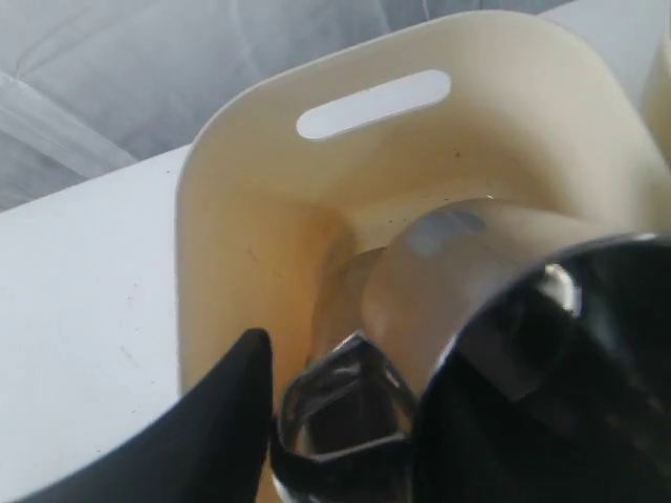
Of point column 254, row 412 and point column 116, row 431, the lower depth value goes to point column 254, row 412.
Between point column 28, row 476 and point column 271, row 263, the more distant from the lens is point column 28, row 476.
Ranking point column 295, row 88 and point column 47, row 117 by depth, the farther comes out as point column 47, row 117.
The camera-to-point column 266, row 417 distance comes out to 108 mm.
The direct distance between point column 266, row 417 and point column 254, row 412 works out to 12 mm.
